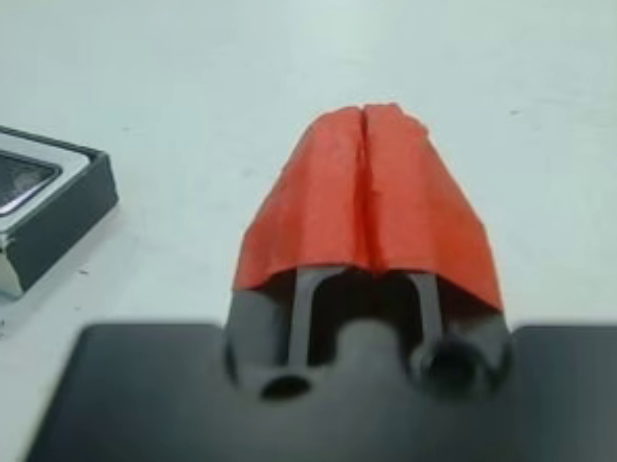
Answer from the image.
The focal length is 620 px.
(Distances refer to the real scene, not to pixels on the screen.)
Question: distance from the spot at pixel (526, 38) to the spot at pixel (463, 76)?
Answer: Around 7cm

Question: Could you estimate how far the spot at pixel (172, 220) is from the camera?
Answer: Around 22cm

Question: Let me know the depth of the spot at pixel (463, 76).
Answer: Around 30cm

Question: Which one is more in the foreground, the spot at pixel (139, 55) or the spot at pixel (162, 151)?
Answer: The spot at pixel (162, 151)

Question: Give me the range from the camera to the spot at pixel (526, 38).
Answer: Around 34cm

